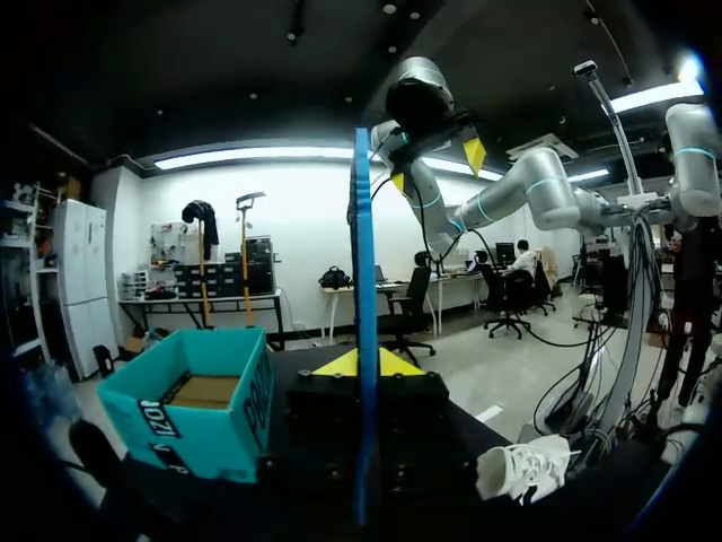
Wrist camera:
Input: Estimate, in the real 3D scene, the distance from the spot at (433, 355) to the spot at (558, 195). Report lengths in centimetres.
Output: Approximately 230.0 cm
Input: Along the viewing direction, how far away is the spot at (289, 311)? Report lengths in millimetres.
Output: Approximately 2998 mm
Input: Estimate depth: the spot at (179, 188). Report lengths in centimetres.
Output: Approximately 247.3 cm
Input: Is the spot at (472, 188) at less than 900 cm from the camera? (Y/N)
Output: Y
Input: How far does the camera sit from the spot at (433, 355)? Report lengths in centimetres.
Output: Approximately 235.2 cm
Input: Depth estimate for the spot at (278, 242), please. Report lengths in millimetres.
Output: Approximately 2933 mm
